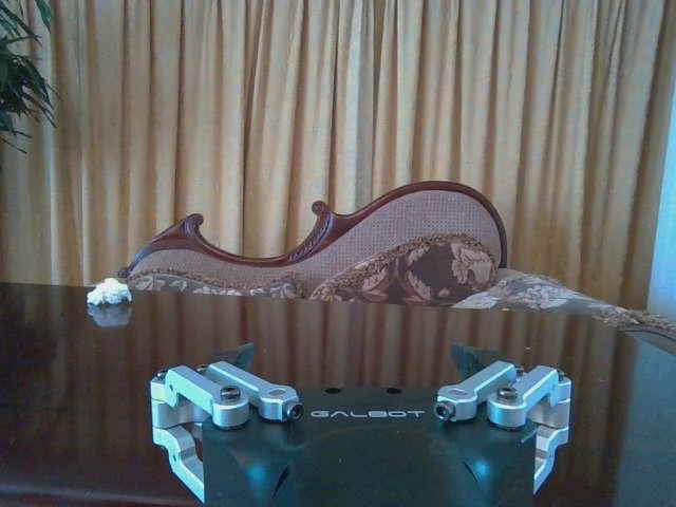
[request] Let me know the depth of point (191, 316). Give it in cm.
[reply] Looks like 51.7 centimetres.
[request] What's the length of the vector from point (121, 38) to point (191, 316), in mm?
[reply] Just about 2386 millimetres.
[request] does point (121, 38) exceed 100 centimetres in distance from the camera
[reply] yep
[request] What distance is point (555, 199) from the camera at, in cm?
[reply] It's 230.8 centimetres away.
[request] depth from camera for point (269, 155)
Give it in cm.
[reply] Somewhere near 233.4 centimetres.
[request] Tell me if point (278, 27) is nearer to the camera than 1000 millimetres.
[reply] nope
